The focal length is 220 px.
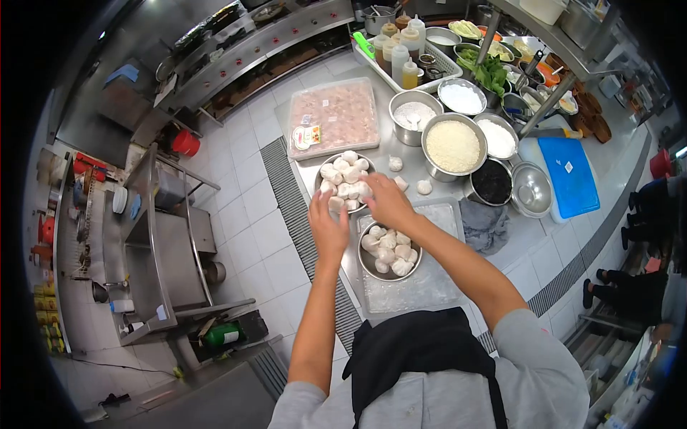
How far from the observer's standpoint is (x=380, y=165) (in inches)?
24.82

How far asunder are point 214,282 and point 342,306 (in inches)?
46.66

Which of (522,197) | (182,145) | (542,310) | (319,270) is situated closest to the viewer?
(319,270)

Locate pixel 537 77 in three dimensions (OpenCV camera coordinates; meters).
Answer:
(0.654, -0.554, 0.456)

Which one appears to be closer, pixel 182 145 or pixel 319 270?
pixel 319 270

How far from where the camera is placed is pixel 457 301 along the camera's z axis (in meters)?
0.567

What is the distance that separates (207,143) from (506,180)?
2.349 meters

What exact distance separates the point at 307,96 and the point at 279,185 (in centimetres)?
93.0

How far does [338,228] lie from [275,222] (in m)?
1.142

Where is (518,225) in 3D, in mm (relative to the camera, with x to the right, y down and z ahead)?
(468, -4, 530)

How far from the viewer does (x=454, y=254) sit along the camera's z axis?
36.8 cm

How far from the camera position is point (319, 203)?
1.508 feet

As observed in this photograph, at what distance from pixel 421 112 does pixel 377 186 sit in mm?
320

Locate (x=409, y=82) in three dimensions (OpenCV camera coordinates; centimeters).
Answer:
(15.2, -45.0, 56.3)

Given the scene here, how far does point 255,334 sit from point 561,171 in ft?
6.050

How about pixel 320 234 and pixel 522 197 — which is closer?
pixel 320 234

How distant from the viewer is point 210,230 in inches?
57.91

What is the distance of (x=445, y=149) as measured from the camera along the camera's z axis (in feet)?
1.587

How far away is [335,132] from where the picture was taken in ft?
2.049

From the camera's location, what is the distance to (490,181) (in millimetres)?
484

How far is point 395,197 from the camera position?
43.5 centimetres

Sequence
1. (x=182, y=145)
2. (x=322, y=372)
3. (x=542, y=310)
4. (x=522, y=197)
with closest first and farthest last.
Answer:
(x=322, y=372) → (x=522, y=197) → (x=542, y=310) → (x=182, y=145)
